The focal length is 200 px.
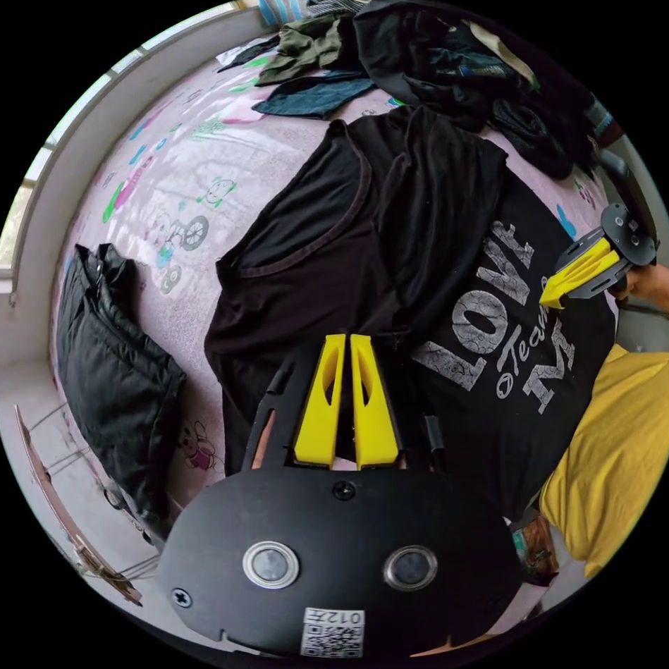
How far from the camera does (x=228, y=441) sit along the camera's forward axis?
0.821ft

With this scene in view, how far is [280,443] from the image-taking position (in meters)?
0.063

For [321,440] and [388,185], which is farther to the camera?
[388,185]

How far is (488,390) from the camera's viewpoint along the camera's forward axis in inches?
8.67

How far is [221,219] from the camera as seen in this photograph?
0.250 m

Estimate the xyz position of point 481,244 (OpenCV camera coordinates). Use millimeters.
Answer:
(196, -122, 205)

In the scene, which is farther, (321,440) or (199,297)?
(199,297)

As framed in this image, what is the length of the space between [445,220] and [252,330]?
0.289 m

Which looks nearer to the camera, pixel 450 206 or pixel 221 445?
pixel 450 206

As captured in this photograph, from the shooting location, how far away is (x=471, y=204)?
205mm

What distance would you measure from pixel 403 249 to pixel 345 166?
149 mm

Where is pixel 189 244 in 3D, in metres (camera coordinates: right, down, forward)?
(-0.240, -0.150, 0.257)

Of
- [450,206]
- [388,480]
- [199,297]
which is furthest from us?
[199,297]

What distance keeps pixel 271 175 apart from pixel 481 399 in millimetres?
449

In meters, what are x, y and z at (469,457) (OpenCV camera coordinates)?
(0.205, 0.187, 0.222)

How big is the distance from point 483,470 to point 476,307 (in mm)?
266

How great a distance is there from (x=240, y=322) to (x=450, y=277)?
27.0cm

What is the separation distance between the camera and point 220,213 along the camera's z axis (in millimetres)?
249

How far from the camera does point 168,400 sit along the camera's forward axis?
20.0cm

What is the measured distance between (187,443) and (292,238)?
390mm

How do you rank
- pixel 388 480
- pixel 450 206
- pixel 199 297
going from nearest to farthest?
pixel 388 480 → pixel 450 206 → pixel 199 297

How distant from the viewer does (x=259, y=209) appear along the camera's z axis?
0.795 ft

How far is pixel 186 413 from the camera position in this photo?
26.5cm
